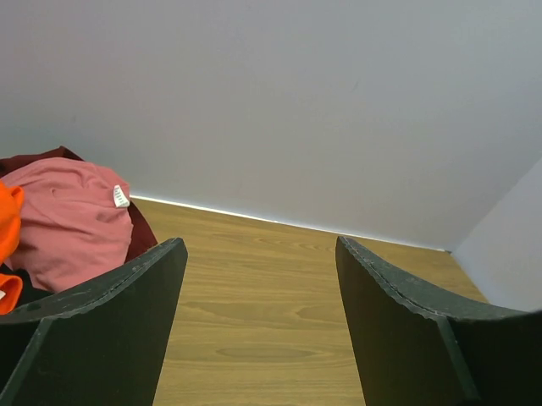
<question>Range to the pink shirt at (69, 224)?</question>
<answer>About 39.0 centimetres.</answer>
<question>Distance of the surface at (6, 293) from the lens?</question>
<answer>About 28.1 centimetres.</answer>
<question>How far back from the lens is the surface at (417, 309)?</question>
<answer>About 7.1 centimetres.</answer>
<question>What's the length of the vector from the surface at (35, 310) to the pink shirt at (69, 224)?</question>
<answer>About 37.2 centimetres.</answer>
